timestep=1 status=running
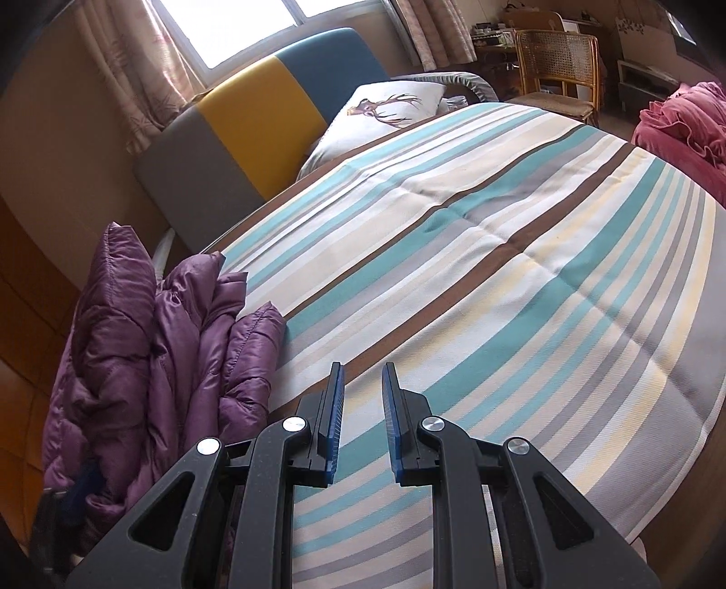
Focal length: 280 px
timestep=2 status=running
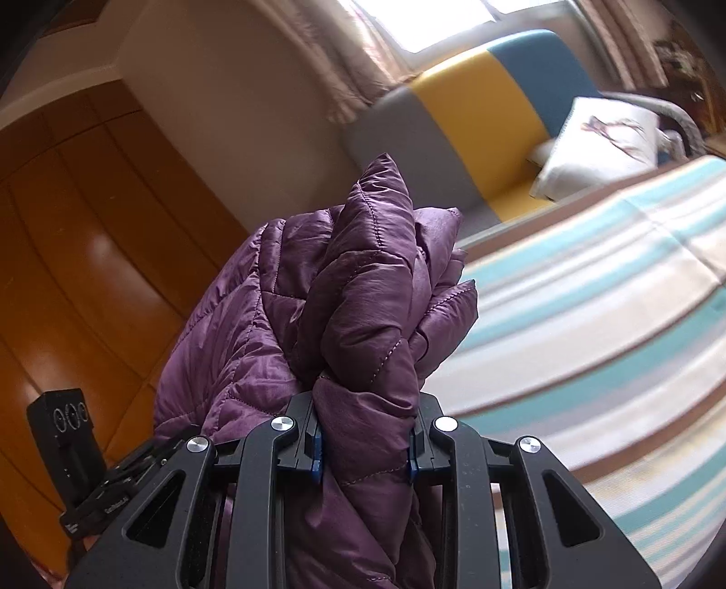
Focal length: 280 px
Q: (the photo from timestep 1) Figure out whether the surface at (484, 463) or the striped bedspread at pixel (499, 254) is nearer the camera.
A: The surface at (484, 463).
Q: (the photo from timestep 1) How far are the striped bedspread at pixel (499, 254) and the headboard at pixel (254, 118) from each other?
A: Around 1025 millimetres.
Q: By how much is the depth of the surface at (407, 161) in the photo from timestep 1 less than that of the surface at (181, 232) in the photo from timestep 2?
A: 985 millimetres.
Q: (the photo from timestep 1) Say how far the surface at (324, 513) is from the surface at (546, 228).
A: Around 247 millimetres.
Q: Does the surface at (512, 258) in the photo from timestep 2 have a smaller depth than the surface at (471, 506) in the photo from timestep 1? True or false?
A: False.
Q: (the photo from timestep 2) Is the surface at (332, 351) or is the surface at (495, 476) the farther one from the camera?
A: The surface at (332, 351).
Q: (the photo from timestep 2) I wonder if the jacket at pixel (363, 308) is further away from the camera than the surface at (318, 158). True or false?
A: False.
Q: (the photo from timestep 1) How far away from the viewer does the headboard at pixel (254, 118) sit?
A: Around 812 millimetres.
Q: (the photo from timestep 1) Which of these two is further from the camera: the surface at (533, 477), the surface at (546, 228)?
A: The surface at (546, 228).
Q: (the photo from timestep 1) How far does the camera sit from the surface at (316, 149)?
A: Around 657 millimetres.
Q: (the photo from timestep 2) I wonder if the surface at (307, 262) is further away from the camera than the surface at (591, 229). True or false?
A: False.
